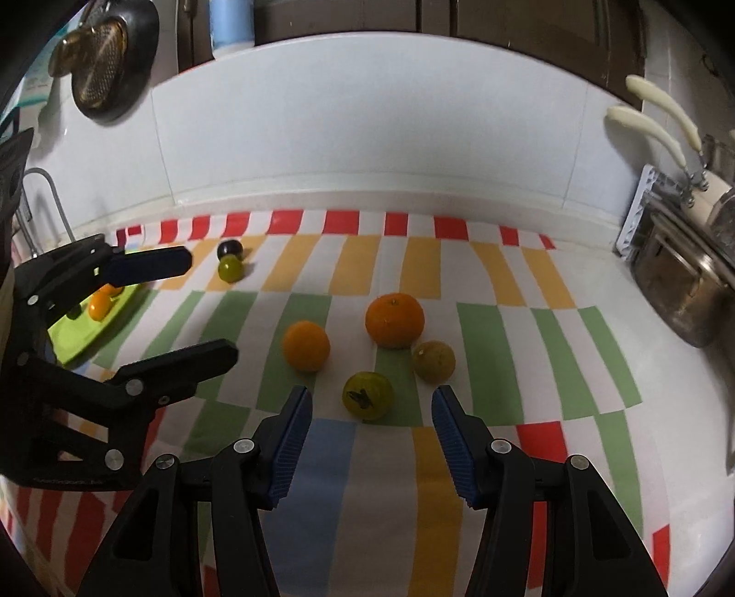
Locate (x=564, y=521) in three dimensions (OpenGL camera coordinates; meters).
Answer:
(0.051, -0.054, -0.047)

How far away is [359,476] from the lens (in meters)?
0.140

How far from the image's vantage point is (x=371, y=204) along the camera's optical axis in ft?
1.101

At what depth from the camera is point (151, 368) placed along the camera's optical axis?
0.262 feet

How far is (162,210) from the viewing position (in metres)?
0.340

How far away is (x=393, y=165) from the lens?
0.315 meters

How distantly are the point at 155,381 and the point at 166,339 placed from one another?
167mm

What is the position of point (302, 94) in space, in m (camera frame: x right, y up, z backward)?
(-0.081, 0.259, -0.249)

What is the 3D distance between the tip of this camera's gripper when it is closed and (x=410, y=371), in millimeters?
68

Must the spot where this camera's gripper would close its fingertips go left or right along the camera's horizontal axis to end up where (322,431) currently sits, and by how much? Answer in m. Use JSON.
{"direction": "left", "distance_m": 0.031}

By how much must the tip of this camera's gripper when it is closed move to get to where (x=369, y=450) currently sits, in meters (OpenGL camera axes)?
(-0.003, -0.041, -0.022)

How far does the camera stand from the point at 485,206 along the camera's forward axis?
32.4 cm

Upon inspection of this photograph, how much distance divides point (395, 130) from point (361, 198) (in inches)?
3.82

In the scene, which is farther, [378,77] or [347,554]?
[378,77]

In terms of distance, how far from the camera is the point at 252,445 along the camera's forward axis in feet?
0.246

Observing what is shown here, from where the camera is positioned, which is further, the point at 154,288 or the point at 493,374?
the point at 154,288

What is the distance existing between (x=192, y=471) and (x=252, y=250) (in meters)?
0.287

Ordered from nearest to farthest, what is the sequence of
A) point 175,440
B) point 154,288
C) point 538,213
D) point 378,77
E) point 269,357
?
point 175,440 → point 269,357 → point 378,77 → point 154,288 → point 538,213

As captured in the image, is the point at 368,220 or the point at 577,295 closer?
the point at 577,295

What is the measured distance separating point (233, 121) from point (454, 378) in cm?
38.4

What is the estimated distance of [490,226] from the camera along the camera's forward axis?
0.332m

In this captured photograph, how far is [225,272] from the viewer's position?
0.829ft

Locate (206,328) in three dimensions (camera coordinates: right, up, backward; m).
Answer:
(-0.146, -0.011, -0.219)

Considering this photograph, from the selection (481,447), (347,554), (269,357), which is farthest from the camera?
(269,357)

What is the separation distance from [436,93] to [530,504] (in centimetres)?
35.8

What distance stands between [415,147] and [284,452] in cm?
33.8

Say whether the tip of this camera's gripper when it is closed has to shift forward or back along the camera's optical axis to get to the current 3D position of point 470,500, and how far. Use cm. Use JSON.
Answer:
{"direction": "back", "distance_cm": 6.4}
